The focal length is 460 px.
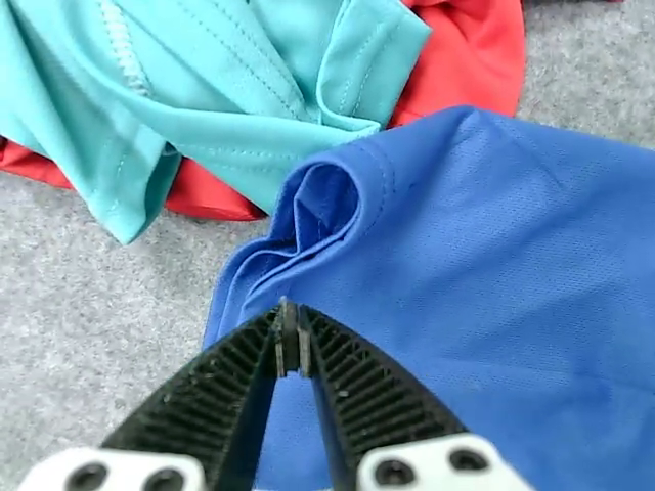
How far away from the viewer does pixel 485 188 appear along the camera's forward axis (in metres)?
0.181

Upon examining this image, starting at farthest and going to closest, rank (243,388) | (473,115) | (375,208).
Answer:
(473,115), (375,208), (243,388)

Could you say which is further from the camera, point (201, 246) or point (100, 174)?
point (201, 246)

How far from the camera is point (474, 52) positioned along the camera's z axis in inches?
7.24

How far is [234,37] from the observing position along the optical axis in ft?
0.442

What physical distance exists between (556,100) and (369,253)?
0.100m

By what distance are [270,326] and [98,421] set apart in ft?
0.391

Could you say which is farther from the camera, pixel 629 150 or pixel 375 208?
pixel 629 150

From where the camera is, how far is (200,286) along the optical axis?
19.3 centimetres

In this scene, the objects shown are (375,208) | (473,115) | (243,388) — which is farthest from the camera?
(473,115)

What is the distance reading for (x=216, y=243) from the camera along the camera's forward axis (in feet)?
0.631

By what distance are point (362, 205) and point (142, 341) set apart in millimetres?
120

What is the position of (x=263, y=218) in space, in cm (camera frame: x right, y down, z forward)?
(-2.1, -0.9, 19.1)

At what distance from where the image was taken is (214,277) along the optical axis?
0.632ft

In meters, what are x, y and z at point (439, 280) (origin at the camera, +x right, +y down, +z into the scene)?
(0.050, 0.016, 0.187)

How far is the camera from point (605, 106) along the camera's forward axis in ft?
0.629

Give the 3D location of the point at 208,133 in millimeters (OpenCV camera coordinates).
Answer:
(-31, -31, 137)

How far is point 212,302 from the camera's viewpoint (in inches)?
7.48

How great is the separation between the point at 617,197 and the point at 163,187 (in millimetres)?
176

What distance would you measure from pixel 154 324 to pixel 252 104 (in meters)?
0.104

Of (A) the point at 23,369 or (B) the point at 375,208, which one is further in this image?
(A) the point at 23,369

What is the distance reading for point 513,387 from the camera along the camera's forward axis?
0.626ft
